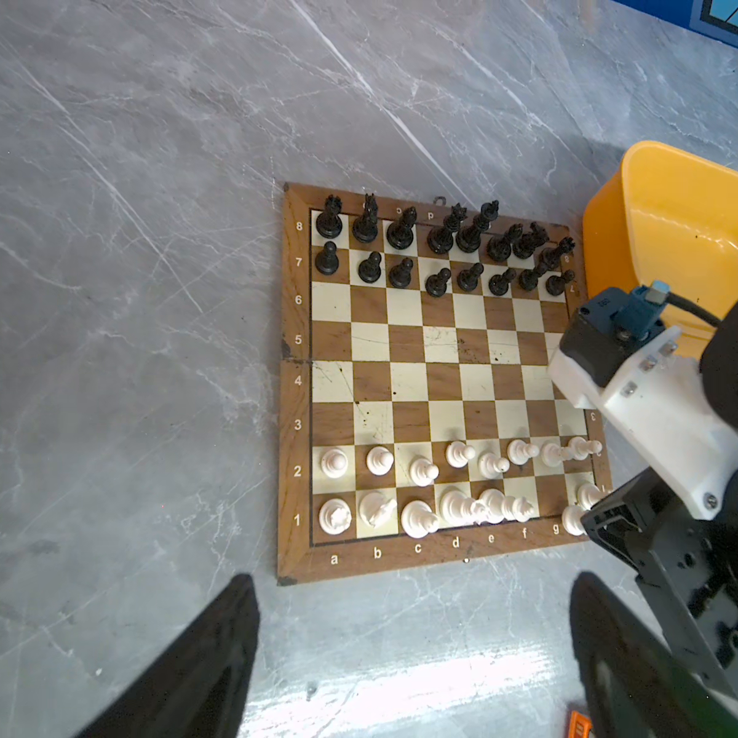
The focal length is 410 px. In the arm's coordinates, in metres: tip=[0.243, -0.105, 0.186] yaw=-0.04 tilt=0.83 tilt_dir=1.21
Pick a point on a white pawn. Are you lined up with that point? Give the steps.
White pawn: at (523, 452)
Going straight down, the gripper lands at: (320, 541)
Error right in the image ≈ 0.130 m
Error up in the image ≈ 0.049 m
Image right, in the arm's axes = (cos(yaw), sin(yaw)) = (cos(-0.04), sin(-0.04)) = (0.999, -0.040)
Image up, in the arm's axes = (-sin(yaw), cos(yaw)) = (0.040, 0.999)
Move = error right × image right + error up × image up = 0.130 × (0.999, -0.040) + 0.049 × (0.040, 0.999) = (0.132, 0.044) m
Target = tip + move = (0.243, -0.105) + (0.132, 0.044) = (0.375, -0.061) m
Length of the move = √(0.132² + 0.044²) = 0.139 m
Lined up (within 0.02 m)? 0.139 ≥ 0.02, so no
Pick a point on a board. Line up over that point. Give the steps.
Board: at (408, 370)
Going straight down, the gripper lands at: (320, 541)
Error right in the image ≈ 0.052 m
Error up in the image ≈ 0.099 m
Image right, in the arm's axes = (cos(yaw), sin(yaw)) = (cos(-0.04), sin(-0.04)) = (0.999, -0.040)
Image up, in the arm's axes = (-sin(yaw), cos(yaw)) = (0.040, 0.999)
Move = error right × image right + error up × image up = 0.052 × (0.999, -0.040) + 0.099 × (0.040, 0.999) = (0.056, 0.097) m
Target = tip + move = (0.243, -0.105) + (0.056, 0.097) = (0.299, -0.008) m
Length of the move = √(0.056² + 0.097²) = 0.112 m
Lined up already (within 0.02 m)? 0.112 ≥ 0.02, so no
